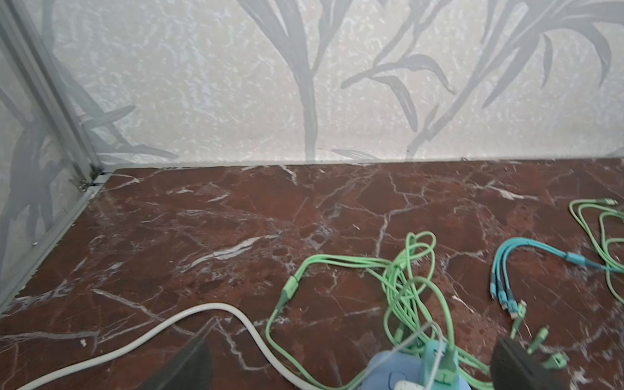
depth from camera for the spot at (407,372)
26.8 centimetres.
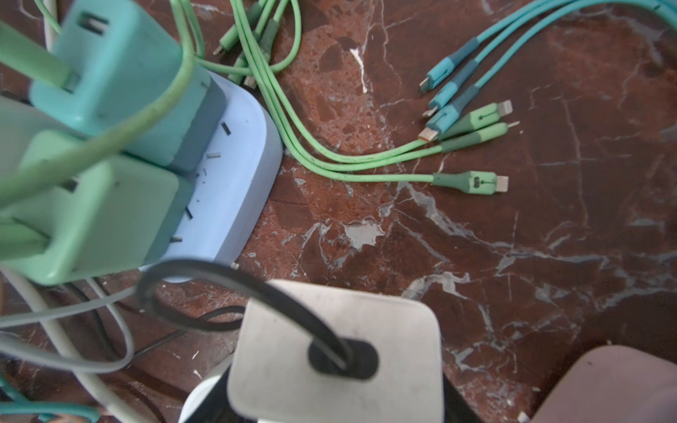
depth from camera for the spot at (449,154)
13.4 centimetres.
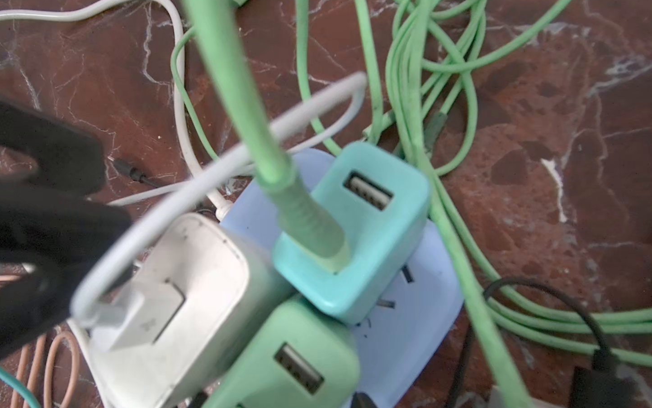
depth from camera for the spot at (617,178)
14.8 centimetres.
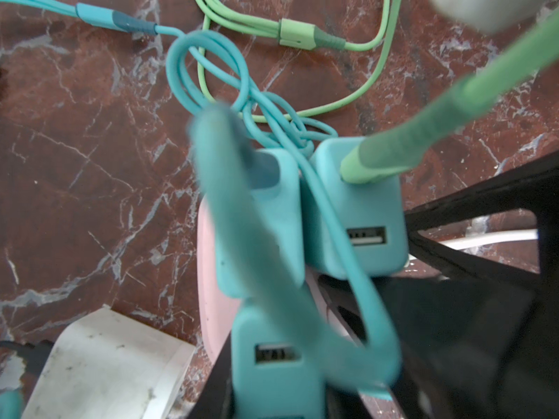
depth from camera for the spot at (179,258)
14.1 centimetres.
